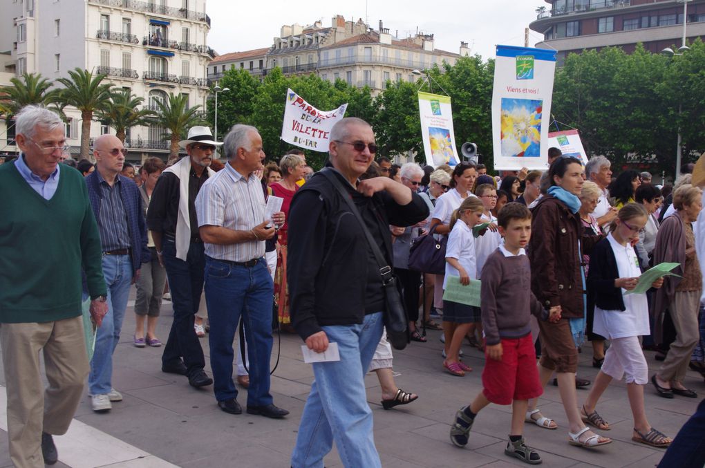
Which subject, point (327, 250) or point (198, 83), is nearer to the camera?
point (327, 250)

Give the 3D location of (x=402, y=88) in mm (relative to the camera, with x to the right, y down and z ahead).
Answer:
(4330, -12541, 65375)

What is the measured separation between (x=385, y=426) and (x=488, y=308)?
1.23m

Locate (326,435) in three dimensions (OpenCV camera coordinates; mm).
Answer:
(-134, 1047, 3926)

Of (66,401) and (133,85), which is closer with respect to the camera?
(66,401)

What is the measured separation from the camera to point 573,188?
5.67 meters

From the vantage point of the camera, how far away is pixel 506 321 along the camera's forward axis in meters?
5.03

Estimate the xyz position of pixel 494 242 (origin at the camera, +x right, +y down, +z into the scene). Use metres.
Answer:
(1.45, 0.08, 7.72)

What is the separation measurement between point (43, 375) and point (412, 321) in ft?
13.3

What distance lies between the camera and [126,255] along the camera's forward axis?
605cm

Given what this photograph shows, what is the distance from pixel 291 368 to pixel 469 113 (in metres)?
46.9

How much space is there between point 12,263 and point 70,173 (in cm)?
64

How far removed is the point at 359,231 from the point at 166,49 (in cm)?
7401

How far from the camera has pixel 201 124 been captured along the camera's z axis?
6091 centimetres

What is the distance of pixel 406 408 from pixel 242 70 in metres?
69.4

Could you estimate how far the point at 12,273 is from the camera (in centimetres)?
413

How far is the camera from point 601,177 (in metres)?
8.48

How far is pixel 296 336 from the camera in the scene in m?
8.97

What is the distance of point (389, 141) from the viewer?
6656 centimetres

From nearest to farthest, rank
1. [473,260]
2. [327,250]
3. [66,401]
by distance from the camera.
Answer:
[327,250] → [66,401] → [473,260]

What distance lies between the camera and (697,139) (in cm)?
4184

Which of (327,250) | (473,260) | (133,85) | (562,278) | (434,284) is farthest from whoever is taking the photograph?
(133,85)

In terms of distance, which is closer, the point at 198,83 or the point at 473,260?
the point at 473,260
